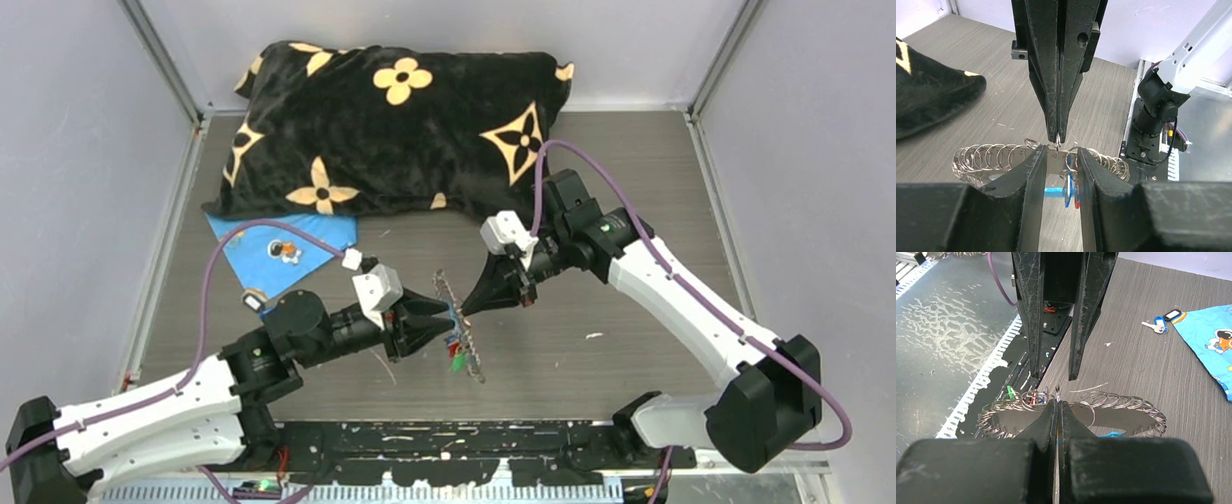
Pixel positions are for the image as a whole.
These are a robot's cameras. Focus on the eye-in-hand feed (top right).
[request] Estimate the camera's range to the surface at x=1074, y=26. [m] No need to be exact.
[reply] 0.14 m
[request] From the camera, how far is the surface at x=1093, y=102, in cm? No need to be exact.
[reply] 54 cm
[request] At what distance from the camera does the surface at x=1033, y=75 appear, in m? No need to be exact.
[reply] 0.19 m
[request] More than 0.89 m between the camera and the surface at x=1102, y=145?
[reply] No
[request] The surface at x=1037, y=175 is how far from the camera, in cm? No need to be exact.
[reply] 10 cm
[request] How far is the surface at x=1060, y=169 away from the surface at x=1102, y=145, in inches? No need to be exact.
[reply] 12 in
